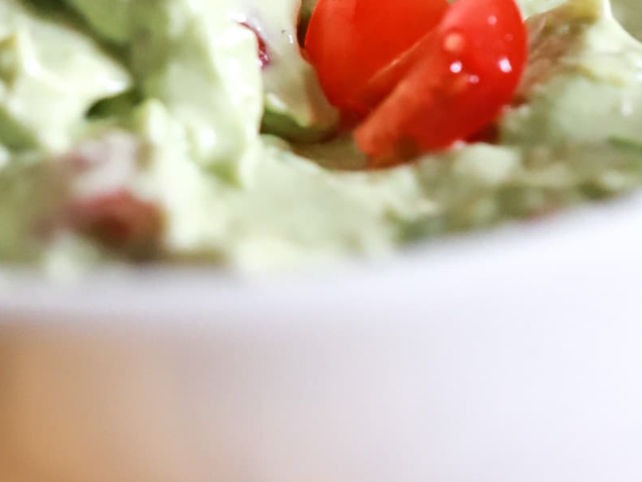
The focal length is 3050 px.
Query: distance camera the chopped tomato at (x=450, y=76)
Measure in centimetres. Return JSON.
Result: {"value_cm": 37.0}
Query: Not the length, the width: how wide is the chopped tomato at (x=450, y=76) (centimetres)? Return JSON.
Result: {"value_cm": 1.3}
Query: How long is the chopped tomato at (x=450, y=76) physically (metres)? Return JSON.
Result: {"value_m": 0.026}
